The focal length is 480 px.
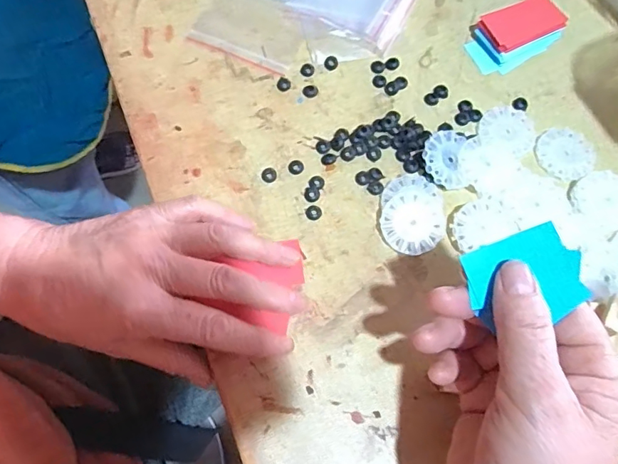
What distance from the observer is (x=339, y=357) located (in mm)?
284

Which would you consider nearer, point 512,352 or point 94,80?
point 512,352

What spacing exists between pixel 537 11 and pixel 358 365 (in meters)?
0.300

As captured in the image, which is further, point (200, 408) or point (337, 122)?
point (200, 408)

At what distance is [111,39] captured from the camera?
0.354 m

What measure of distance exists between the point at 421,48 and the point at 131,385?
0.363m

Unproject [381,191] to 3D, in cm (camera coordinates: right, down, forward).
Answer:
(4.8, -2.7, 32.2)

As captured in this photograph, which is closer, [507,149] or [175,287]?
[175,287]

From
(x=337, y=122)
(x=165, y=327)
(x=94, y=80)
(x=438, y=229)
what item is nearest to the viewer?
(x=165, y=327)

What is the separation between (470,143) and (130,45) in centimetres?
25.3

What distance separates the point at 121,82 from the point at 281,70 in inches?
4.48

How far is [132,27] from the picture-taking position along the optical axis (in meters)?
0.358

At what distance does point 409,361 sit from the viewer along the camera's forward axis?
0.285 metres

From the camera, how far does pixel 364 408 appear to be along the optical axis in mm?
275

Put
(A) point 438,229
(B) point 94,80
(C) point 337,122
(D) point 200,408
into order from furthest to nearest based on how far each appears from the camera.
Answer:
1. (B) point 94,80
2. (D) point 200,408
3. (C) point 337,122
4. (A) point 438,229

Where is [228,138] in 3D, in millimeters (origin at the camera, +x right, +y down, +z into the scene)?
(-55, -64, 332)

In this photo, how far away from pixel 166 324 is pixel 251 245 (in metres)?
0.065

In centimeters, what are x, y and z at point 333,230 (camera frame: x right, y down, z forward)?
(1.6, -0.1, 31.2)

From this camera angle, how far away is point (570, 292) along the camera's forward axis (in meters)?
0.208

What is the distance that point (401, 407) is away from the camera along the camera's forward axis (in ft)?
0.908

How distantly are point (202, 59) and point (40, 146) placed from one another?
24.9 centimetres

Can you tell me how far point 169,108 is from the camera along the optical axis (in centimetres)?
33.7

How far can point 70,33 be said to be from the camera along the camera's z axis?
1.634 ft
